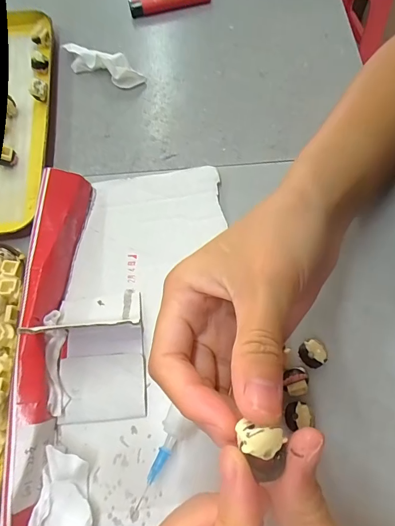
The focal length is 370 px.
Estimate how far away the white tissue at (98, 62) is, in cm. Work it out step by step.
Endpoints: (61, 47), (143, 75)
Real size: about 7.5 cm
Apparent size = sqrt((143 - 61)^2 + (75 - 47)^2) = 87 px
Distance = focal length * real size / apparent size = 370 * 7.5 / 87 = 31.9 cm
